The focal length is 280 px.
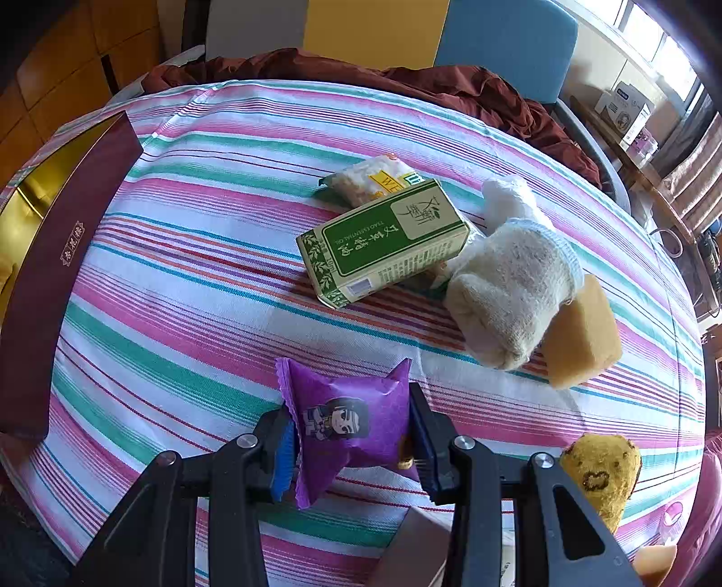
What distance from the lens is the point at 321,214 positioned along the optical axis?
0.542ft

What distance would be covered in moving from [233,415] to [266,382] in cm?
2.3

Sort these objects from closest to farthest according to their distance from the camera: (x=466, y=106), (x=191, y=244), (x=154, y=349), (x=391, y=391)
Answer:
(x=391, y=391)
(x=154, y=349)
(x=191, y=244)
(x=466, y=106)

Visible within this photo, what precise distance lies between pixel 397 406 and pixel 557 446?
120mm

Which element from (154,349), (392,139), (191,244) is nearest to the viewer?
(154,349)

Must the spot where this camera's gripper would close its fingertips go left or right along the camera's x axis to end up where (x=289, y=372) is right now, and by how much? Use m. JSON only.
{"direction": "left", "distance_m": 0.026}

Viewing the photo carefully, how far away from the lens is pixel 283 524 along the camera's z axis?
9.7 centimetres

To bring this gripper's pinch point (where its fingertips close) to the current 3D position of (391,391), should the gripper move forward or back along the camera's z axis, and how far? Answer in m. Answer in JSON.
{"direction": "back", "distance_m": 0.030}

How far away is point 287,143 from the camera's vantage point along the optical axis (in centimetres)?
19.2

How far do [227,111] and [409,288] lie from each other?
265mm

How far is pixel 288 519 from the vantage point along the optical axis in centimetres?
9.9

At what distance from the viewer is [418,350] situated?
0.138 m

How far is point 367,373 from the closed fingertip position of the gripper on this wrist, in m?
0.010

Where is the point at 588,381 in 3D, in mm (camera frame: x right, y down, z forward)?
(165, 47, 141)

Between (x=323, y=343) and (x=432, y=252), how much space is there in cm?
6.7

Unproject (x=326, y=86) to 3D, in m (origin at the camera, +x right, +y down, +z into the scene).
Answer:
(-0.035, -0.271, 0.246)

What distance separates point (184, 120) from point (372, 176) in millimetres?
247

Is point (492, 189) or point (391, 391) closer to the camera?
point (391, 391)

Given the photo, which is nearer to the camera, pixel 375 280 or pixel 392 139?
pixel 375 280

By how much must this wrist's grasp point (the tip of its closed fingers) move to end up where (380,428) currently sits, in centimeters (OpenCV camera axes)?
(0.8, 0.3, -3.8)

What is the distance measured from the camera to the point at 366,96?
0.788 feet

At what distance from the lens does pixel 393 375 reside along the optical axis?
0.359ft

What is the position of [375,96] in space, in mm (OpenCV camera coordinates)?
(22, -246, 242)

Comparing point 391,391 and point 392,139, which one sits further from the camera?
point 392,139

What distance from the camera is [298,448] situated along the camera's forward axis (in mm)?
94

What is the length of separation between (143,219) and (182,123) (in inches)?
6.30

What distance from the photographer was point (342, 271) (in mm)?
115
